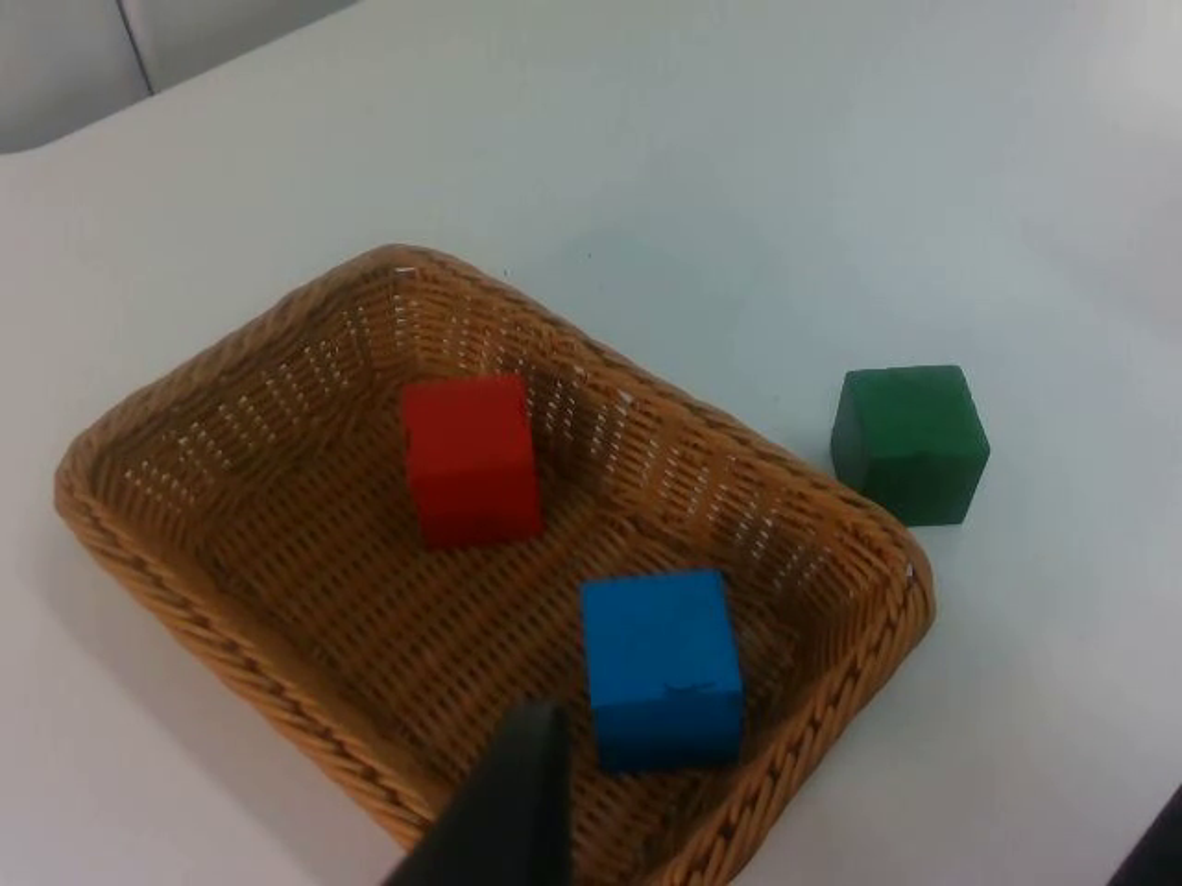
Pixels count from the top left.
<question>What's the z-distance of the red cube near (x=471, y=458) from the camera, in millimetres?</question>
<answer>Approximately 437 mm.</answer>
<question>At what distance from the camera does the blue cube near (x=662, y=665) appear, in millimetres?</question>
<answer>Its depth is about 376 mm.</answer>
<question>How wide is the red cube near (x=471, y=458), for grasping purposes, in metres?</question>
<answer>Roughly 0.051 m.</answer>
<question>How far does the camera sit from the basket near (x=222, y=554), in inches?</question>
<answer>Maybe 18.4 in.</answer>
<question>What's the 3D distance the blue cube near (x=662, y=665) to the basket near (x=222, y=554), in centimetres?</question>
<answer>Somewhere around 20.1 cm.</answer>
